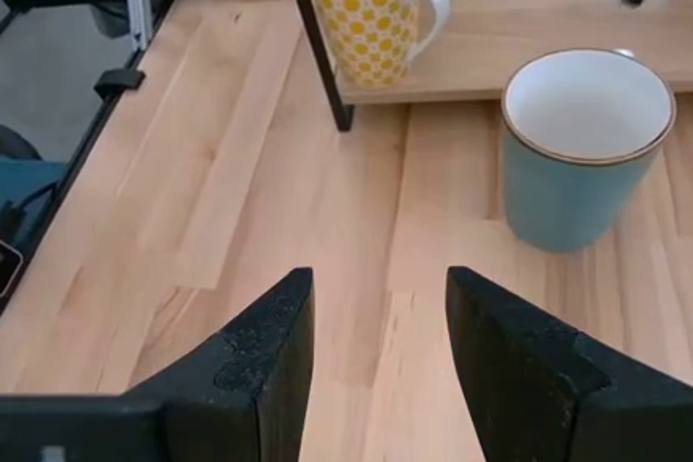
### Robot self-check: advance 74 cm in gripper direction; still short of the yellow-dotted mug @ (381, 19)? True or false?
false

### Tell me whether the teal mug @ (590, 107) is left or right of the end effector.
right

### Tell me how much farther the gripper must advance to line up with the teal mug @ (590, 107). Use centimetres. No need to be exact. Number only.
21

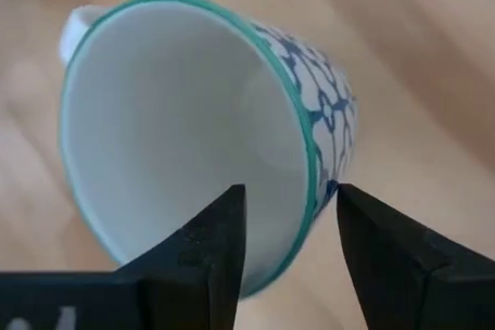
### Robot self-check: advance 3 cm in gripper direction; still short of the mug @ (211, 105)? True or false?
true

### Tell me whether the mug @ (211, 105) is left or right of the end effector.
left

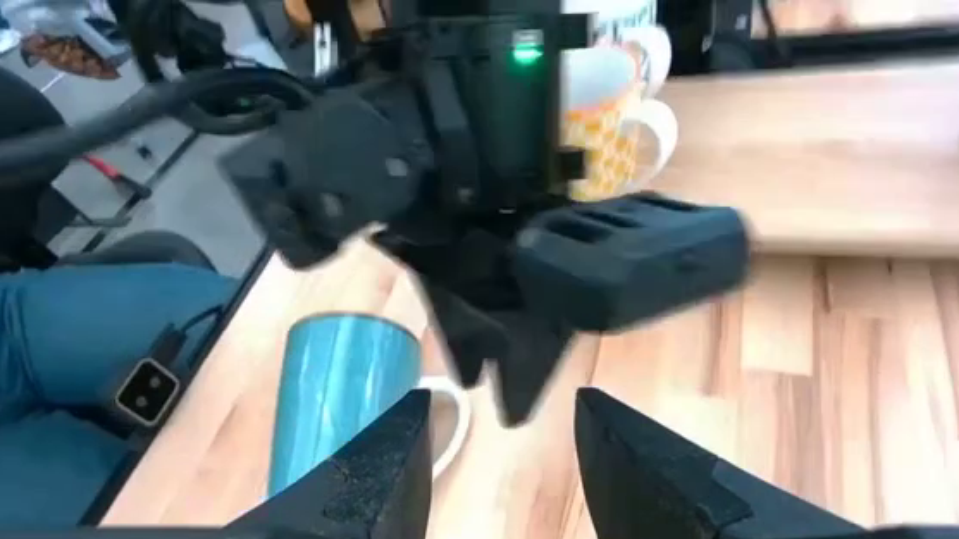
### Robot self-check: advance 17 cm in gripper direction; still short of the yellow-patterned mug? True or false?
true

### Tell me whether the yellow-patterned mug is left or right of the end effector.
right

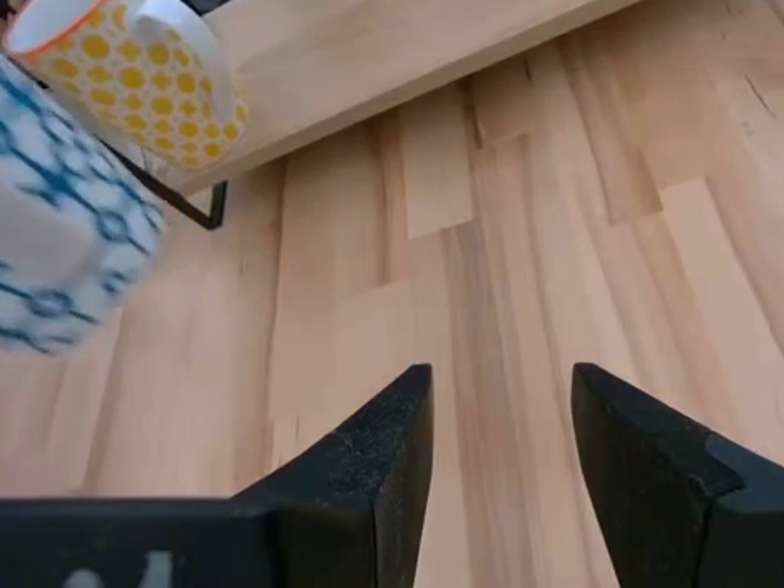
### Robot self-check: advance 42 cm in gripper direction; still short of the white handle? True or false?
false

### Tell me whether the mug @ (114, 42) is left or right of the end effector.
left

